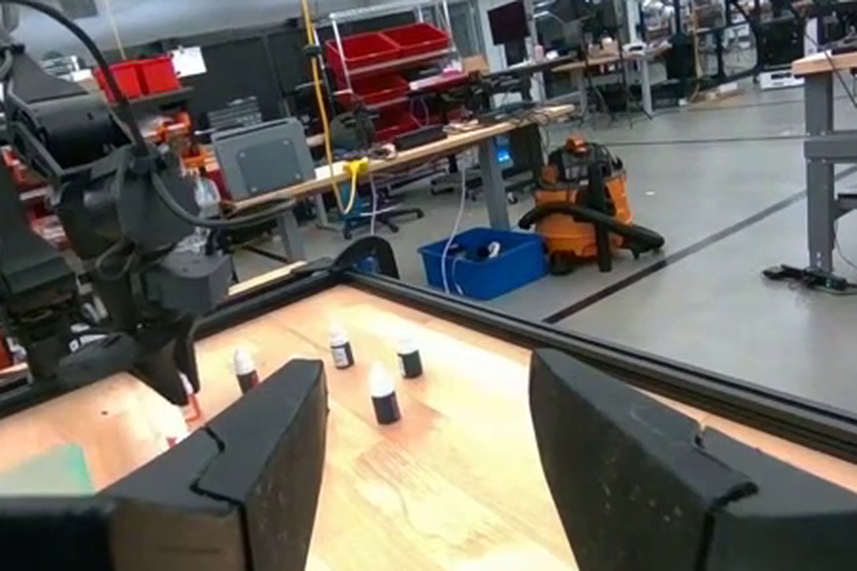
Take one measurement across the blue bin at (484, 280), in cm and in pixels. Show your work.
Physical span ≈ 56.2 cm
Edges: (429, 281), (541, 243)
Span in the image = √((541 − 429)² + (281 − 243)²) = 118 px
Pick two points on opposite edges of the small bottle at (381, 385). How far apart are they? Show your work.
Physical span ≈ 4.6 cm
Edges: (376, 364), (390, 423)
Span in the image = √((390 − 376)² + (423 − 364)²) = 61 px
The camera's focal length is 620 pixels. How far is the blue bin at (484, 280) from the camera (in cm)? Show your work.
Depth = focal length × physical span / span in the image = 620 × 56.2 / 118 = 295.3 cm
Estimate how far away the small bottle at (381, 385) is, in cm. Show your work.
Depth = focal length × physical span / span in the image = 620 × 4.6 / 61 = 46.8 cm
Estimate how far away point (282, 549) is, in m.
0.07
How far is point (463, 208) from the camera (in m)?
4.00
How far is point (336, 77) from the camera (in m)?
4.25
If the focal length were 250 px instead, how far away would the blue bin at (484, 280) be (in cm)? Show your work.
Depth = focal length × physical span / span in the image = 250 × 56.2 / 118 = 119.1 cm
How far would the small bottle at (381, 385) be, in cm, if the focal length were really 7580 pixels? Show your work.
Depth = focal length × physical span / span in the image = 7580 × 4.6 / 61 = 571.6 cm
